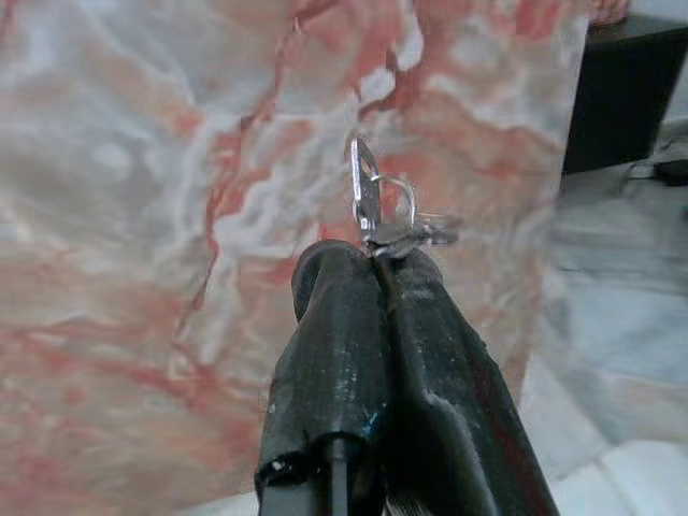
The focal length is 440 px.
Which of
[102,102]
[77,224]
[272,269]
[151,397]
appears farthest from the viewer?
[151,397]

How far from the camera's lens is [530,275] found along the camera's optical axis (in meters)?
0.47

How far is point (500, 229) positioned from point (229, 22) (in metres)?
0.30

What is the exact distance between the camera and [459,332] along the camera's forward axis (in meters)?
0.07

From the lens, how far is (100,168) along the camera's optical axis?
1.033ft

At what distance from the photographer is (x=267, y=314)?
1.391 ft

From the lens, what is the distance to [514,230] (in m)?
0.43

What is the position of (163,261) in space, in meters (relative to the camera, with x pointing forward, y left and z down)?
(0.370, 0.152, 0.010)

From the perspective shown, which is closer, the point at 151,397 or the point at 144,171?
the point at 144,171

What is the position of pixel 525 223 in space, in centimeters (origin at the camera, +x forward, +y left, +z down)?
(42.6, -18.0, -2.7)

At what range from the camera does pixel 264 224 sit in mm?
367

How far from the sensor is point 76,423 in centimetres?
45.8

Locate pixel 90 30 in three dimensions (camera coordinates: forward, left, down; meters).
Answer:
(0.267, 0.155, -0.136)

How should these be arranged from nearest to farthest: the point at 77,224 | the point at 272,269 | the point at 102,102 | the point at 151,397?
1. the point at 102,102
2. the point at 77,224
3. the point at 272,269
4. the point at 151,397

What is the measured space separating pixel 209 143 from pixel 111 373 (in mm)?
263

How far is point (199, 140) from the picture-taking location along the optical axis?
1.044 feet

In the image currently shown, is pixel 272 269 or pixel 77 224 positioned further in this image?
pixel 272 269

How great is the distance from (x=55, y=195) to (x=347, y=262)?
1.061 ft

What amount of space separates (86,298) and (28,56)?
196mm

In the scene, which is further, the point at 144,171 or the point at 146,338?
the point at 146,338

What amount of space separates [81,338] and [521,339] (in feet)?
1.56

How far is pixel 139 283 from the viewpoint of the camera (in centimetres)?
37.7

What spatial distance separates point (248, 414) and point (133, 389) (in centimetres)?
13.0
